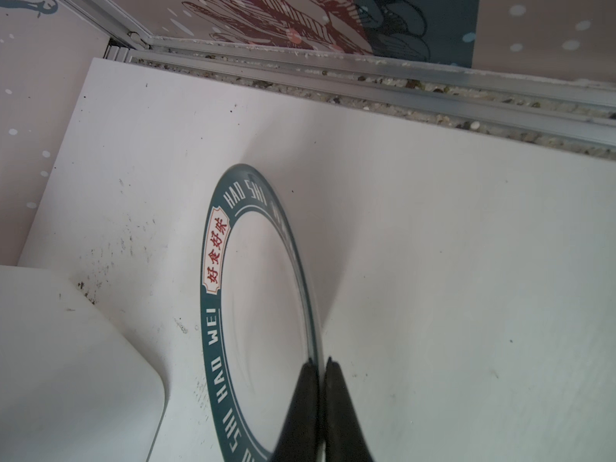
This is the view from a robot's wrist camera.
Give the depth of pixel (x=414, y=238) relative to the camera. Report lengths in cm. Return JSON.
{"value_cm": 16}

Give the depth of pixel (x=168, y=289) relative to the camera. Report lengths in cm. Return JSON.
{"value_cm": 26}

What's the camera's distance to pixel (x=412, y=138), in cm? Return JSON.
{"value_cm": 17}

